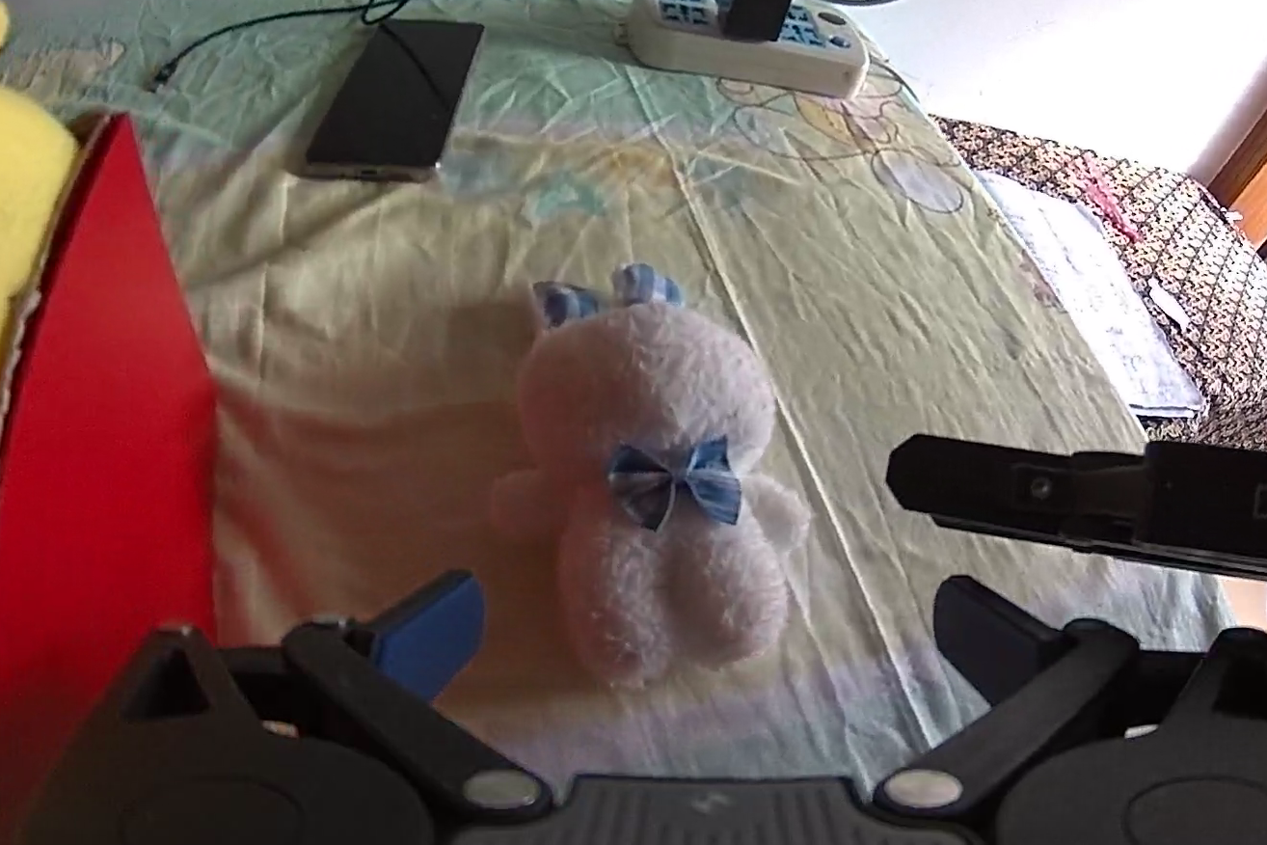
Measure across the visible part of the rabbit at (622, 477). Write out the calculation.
Actual size: about 9.2 cm
Opposite edges: (491, 516), (772, 434)
Size in the image = sqrt((772 - 491)^2 + (516 - 434)^2) = 293 px
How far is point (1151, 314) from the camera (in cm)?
68.0
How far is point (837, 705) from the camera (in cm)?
22.6
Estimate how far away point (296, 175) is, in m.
0.298
